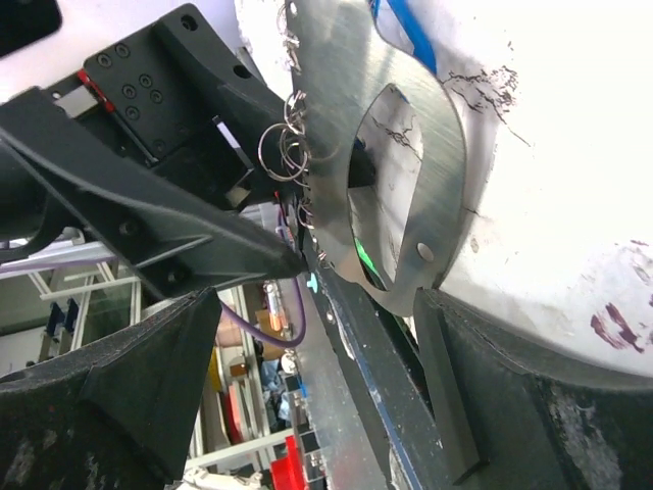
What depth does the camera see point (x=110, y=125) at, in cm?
18.9 cm
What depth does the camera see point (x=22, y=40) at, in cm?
17.1 cm
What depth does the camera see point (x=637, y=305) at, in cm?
7.1 cm
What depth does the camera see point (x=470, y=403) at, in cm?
9.4 cm
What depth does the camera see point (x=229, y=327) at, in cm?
239.0 cm
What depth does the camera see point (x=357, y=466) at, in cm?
36.9 cm
